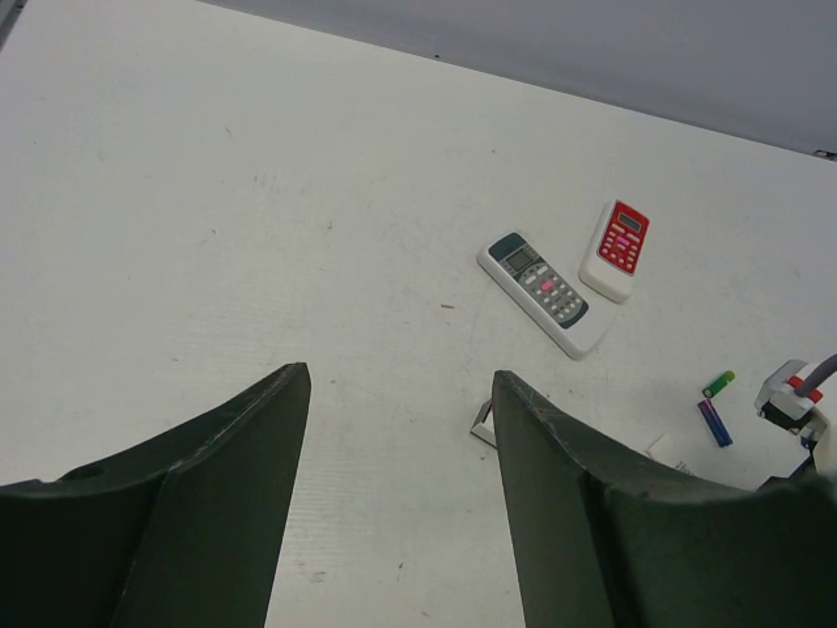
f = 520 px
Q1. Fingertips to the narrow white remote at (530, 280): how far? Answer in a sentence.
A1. The gap between the jaw tips and the narrow white remote at (530, 280) is about 334 mm.

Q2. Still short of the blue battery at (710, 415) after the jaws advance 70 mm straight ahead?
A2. Yes.

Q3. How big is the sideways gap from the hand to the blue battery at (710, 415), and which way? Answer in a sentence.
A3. Compared with the fingertips, the blue battery at (710, 415) sits off to the side by 272 mm to the right.

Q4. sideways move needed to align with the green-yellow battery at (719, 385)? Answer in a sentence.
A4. The off-center distance of the green-yellow battery at (719, 385) from the gripper centerline is 290 mm to the right.

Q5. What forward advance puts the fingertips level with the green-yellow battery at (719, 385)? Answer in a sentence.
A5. Along where the gripper points, the separation between its tips and the green-yellow battery at (719, 385) is 181 mm.

